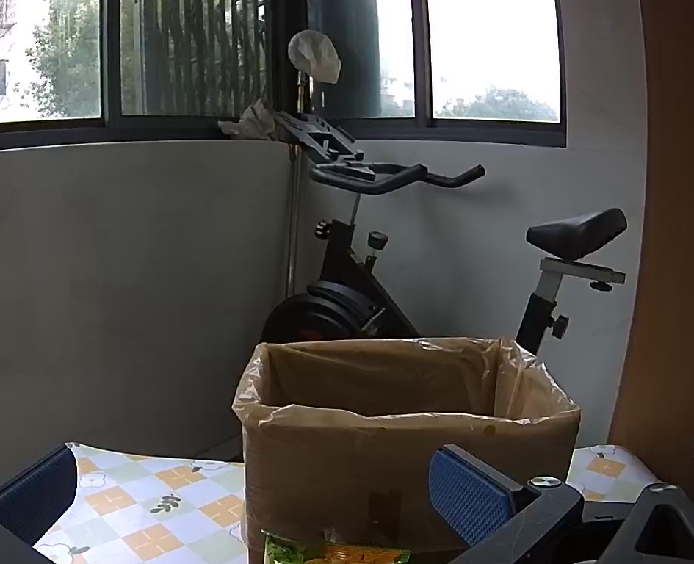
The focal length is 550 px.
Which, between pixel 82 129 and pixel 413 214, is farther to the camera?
pixel 413 214

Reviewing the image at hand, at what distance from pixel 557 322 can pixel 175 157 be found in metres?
1.14

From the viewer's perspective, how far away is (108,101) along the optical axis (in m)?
1.47

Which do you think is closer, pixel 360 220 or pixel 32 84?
pixel 32 84

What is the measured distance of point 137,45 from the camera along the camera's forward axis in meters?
1.60

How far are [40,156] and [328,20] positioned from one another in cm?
129.1

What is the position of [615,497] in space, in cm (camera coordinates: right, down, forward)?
(39.6, 29.4, 68.6)

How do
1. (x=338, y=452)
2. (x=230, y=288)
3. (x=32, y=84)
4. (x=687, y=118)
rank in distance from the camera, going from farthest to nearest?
1. (x=230, y=288)
2. (x=32, y=84)
3. (x=687, y=118)
4. (x=338, y=452)

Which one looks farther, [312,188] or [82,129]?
[312,188]

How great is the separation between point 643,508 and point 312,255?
1.94 metres

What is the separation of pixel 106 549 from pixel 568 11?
1666 mm

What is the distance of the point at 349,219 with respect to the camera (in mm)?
1589

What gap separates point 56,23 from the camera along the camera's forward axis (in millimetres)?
1320

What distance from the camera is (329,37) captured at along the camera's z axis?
194.7 cm

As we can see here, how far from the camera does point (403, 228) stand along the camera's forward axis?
1.85 meters

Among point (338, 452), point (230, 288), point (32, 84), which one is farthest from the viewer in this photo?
point (230, 288)

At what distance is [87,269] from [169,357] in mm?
400

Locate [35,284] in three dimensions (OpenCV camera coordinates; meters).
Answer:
(-0.762, -0.003, 1.217)

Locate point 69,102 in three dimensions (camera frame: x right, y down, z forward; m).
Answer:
(-0.778, -0.536, 1.400)

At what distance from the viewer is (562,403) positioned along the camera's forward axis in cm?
48.1

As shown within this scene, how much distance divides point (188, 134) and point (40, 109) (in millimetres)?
515

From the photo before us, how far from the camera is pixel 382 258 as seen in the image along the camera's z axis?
1.93 m

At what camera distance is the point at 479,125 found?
5.606 feet
